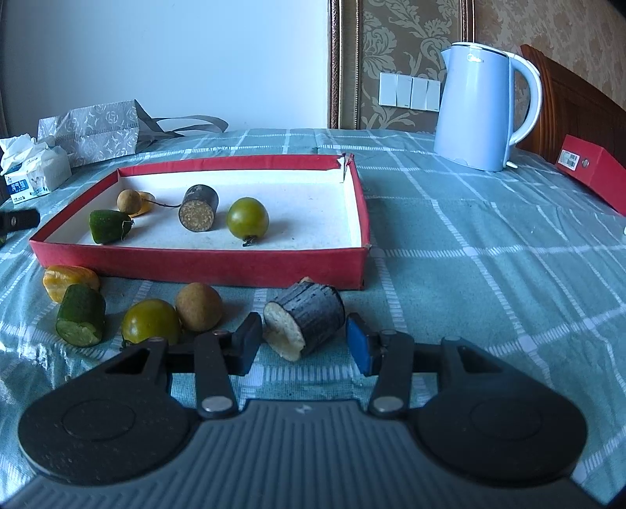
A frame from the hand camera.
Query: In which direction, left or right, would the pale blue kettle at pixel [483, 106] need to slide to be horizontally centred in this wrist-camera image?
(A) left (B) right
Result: A
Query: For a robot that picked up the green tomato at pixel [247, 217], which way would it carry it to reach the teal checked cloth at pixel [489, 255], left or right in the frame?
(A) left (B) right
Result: B
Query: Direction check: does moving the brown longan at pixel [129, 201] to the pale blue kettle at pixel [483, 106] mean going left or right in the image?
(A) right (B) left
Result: A
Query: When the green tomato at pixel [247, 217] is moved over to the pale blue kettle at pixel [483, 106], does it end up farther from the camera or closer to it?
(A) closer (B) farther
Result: B
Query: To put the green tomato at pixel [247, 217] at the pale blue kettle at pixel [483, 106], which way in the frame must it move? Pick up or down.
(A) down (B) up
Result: B
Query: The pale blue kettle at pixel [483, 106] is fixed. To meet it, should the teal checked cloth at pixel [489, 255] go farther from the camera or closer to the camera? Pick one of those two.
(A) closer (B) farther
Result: B
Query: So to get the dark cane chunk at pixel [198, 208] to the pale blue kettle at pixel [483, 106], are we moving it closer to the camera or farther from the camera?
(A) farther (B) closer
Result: A
